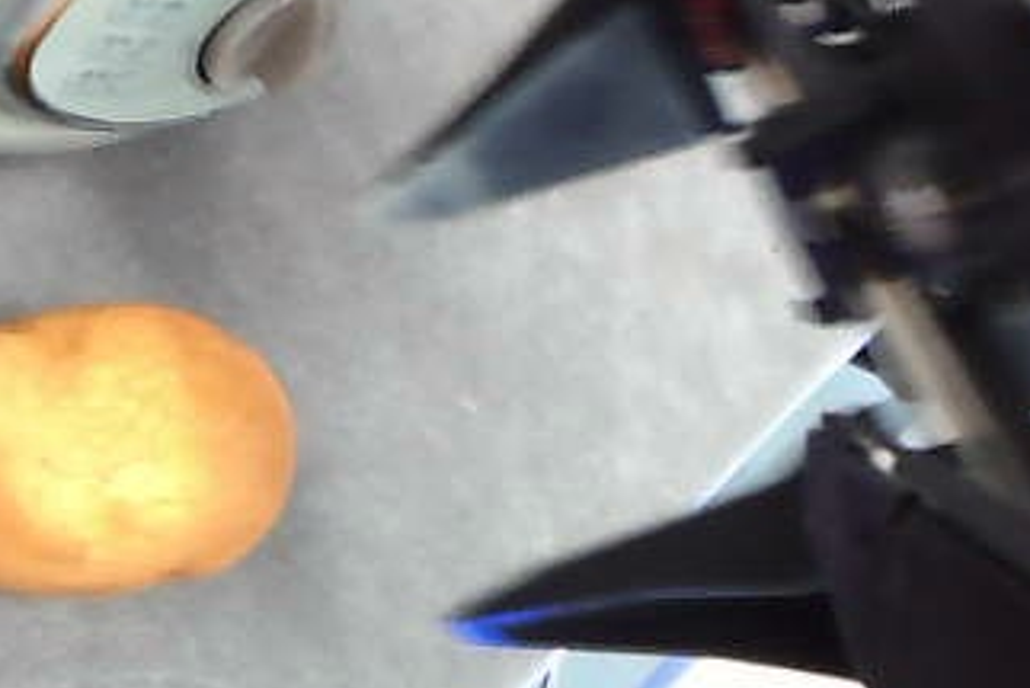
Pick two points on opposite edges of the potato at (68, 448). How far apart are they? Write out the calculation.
Real size ≈ 5.8 cm
Edges: (60, 310), (78, 594)
Size in pixels = √((78 - 60)² + (594 - 310)²) = 285 px
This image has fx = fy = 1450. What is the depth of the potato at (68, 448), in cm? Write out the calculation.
Distance = focal length · real size / size in pixels = 1450 · 5.8 / 285 = 29.5 cm
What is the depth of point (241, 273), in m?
0.402
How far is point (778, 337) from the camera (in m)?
0.549
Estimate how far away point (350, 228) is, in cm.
43.7
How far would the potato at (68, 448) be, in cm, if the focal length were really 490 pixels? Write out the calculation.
Distance = focal length · real size / size in pixels = 490 · 5.8 / 285 = 10.0 cm
